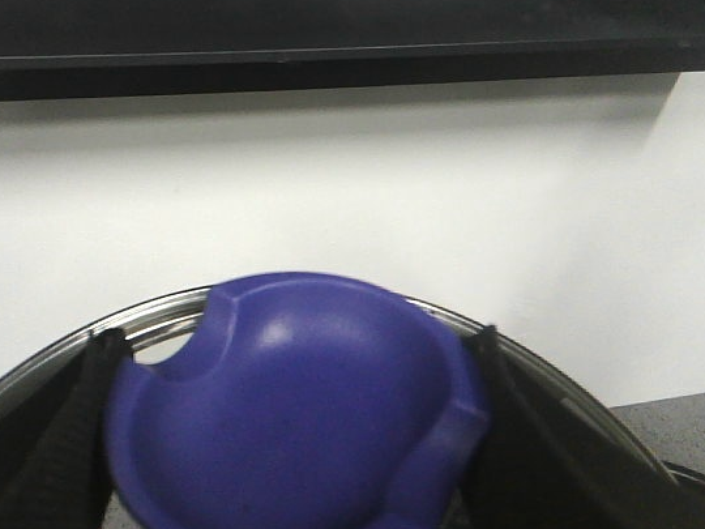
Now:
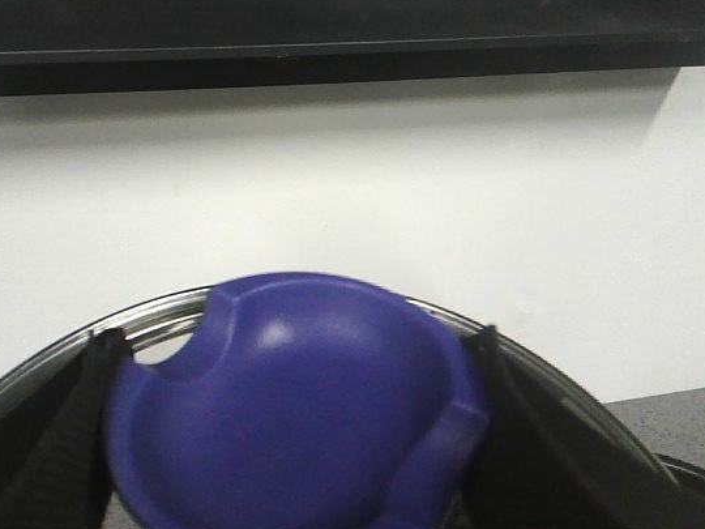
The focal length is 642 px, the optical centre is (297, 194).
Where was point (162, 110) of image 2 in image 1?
[162, 114]
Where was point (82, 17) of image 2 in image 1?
[83, 21]
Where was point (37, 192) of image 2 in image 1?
[37, 196]
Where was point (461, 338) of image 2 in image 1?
on the gripper
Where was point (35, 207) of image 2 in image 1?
[35, 210]
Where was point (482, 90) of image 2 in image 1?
[482, 95]
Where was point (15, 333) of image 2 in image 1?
[14, 337]
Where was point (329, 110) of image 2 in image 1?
[330, 114]
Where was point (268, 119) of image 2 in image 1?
[268, 123]
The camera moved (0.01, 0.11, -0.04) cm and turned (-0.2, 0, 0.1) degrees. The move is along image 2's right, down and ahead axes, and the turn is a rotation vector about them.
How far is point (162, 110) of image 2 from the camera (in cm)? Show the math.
In image 1: (162, 114)
Lens distortion: small
With the camera's turn undone = (162, 114) rotated by (0.2, 0, -0.1) degrees = (162, 112)
Disparity in y = 112 − 110 = 2 px, too small to triangulate
Estimated depth ≈ 40.6 cm
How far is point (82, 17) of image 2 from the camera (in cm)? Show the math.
In image 1: (83, 21)
Lens distortion: small
With the camera's turn undone = (83, 21) rotated by (0.2, 0, -0.1) degrees = (82, 19)
Disparity in y = 19 − 17 = 2 px, too small to triangulate
Estimated depth ≈ 33.1 cm
